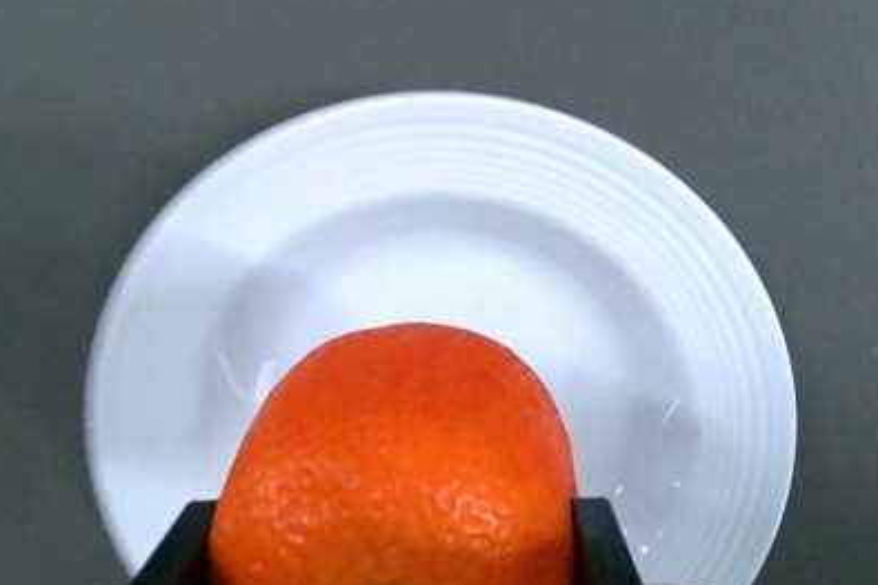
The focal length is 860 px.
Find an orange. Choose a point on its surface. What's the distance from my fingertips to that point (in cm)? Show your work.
Where the fingertips would meet: pixel (401, 575), depth ≈ 16.4 cm
Orange: pixel (392, 528), depth ≈ 12.9 cm
Forward = object depth − fingertip depth = 12.9 − 16.4 = -3.5 cm
Right of the fingertips ≈ 0.1 cm
Down from the fingertips ≈ -2.1 cm
Straight-line distance = √(forward² + right² + down²) = √((-3.5)² + 0.1² + (-2.1)²) = 4.1 cm
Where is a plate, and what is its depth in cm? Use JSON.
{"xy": [496, 216], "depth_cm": 27.3}
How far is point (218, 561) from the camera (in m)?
0.14
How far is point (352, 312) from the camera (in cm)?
28.7
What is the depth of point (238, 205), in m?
0.27
